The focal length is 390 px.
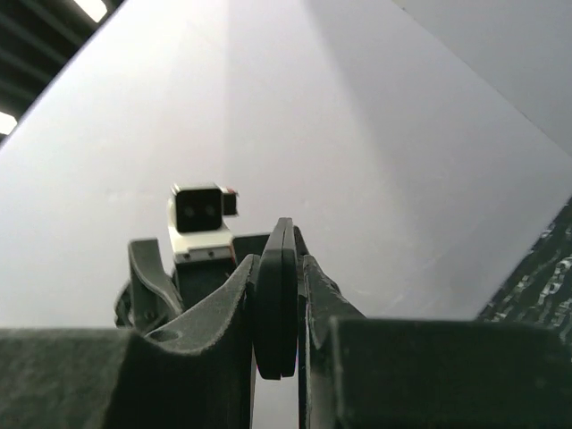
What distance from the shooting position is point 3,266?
77.7 cm

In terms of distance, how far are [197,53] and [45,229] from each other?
1.509 feet

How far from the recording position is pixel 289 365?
11.0 centimetres

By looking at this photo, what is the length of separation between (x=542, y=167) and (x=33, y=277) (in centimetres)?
105.6

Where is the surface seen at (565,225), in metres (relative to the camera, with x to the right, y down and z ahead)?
(0.539, 0.022, 0.721)

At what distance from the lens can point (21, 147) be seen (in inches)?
30.41

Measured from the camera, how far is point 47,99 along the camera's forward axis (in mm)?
771

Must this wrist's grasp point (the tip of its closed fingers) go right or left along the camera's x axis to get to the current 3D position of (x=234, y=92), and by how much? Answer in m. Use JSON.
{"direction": "left", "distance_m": 0.099}

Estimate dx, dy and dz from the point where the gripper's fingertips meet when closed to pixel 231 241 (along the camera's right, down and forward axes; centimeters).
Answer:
(-4.5, 0.5, 19.3)

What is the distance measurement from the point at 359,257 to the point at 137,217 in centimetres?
45.2

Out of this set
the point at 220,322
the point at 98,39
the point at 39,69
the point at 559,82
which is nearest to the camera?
the point at 220,322

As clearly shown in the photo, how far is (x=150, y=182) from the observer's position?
77.7 cm

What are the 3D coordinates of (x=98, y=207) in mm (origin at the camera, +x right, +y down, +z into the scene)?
(-369, -13, 777)

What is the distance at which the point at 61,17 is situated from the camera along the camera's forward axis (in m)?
2.74

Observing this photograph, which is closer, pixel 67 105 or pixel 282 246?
pixel 282 246

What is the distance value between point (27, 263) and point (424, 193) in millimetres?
805

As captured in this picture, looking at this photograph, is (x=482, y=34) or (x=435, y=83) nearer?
(x=482, y=34)

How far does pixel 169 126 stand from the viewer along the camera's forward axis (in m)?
0.78

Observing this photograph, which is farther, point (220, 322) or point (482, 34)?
point (482, 34)

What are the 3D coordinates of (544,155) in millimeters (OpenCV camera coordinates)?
(537, -121, 779)

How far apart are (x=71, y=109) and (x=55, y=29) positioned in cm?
256.7

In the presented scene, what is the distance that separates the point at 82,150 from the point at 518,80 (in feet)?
2.78

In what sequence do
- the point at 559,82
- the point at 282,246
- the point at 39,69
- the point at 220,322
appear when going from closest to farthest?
the point at 220,322, the point at 282,246, the point at 559,82, the point at 39,69

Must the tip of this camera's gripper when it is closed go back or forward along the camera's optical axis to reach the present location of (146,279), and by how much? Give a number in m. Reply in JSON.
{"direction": "forward", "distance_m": 0.118}

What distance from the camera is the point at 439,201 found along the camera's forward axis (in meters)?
0.78

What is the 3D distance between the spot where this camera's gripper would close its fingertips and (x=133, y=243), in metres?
0.18

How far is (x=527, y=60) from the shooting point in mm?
649
